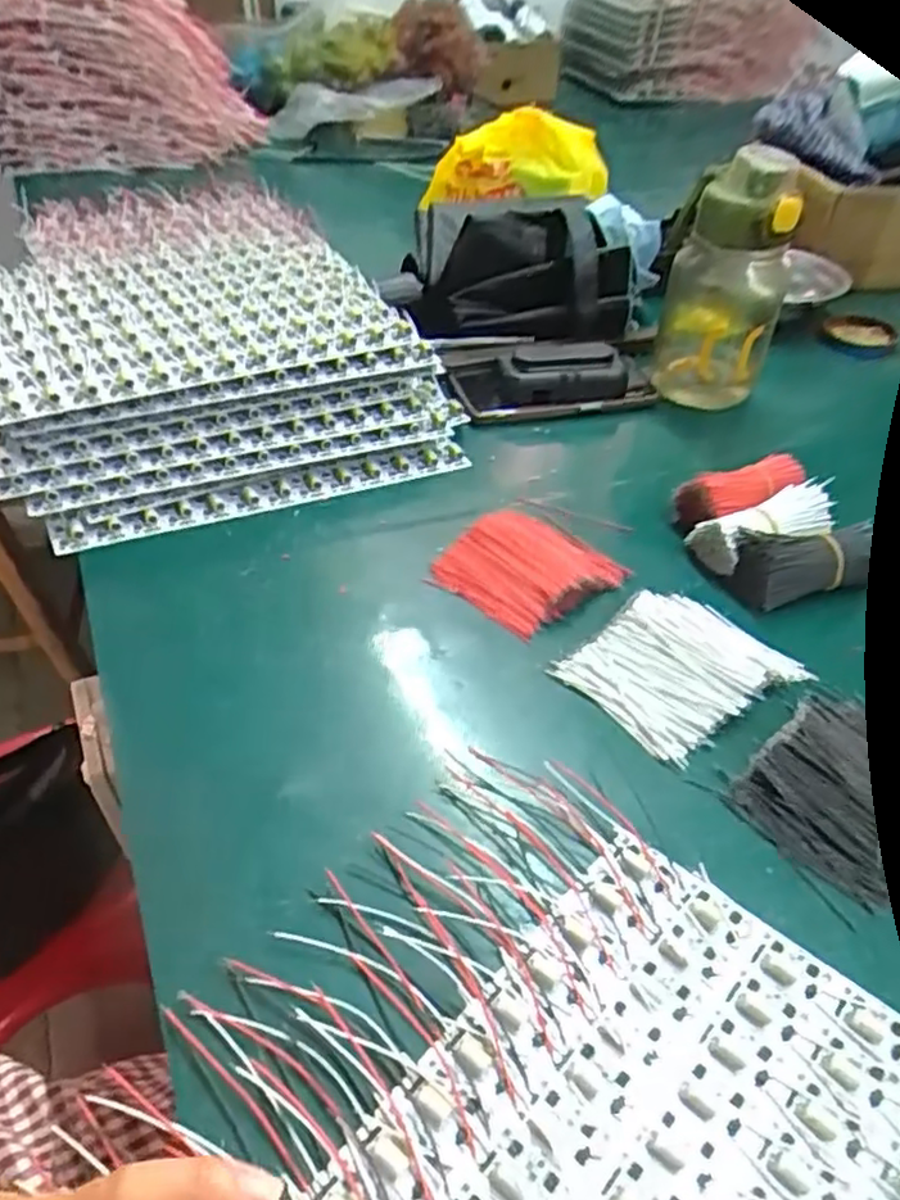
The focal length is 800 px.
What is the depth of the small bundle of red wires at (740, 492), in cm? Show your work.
Endpoints: (674, 512), (803, 466)
Actual size ≈ 9.3 cm
Size in pixels = √((803 - 674)² + (512 - 466)²) = 137 px
Distance from the camera = focal length · actual size / size in pixels = 800 · 9.3 / 137 = 54.3 cm
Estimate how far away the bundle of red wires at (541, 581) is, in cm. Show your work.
Endpoints: (430, 567), (628, 576)
Actual size ≈ 12.3 cm
Size in pixels = √((628 - 430)² + (576 - 567)²) = 198 px
Distance from the camera = focal length · actual size / size in pixels = 800 · 12.3 / 198 = 49.7 cm
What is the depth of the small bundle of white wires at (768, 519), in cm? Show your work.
Endpoints: (694, 560), (832, 502)
Actual size ≈ 9.6 cm
Size in pixels = √((832 - 694)² + (560 - 502)²) = 150 px
Distance from the camera = focal length · actual size / size in pixels = 800 · 9.6 / 150 = 51.2 cm
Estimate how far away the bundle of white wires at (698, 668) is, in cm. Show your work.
Endpoints: (549, 669), (815, 680)
Actual size ≈ 14.7 cm
Size in pixels = √((815 - 549)² + (680 - 669)²) = 266 px
Distance from the camera = focal length · actual size / size in pixels = 800 · 14.7 / 266 = 44.2 cm
